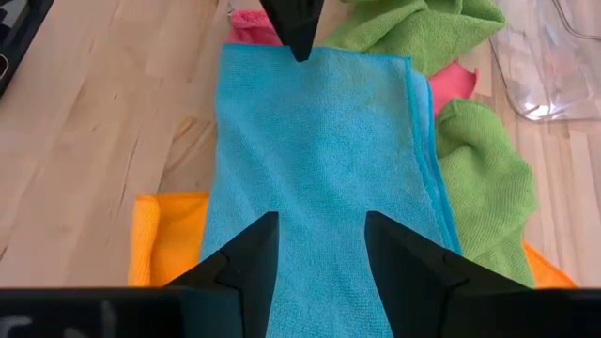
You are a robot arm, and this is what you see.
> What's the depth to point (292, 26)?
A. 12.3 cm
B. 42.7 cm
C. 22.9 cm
C. 22.9 cm
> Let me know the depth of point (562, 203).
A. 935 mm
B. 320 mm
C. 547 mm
B. 320 mm
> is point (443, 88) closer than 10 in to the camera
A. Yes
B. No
B. No
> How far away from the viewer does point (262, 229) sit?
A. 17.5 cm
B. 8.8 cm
B. 8.8 cm
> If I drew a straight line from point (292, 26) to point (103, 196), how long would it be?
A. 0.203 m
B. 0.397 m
A. 0.203 m
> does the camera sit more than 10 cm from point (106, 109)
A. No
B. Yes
B. Yes
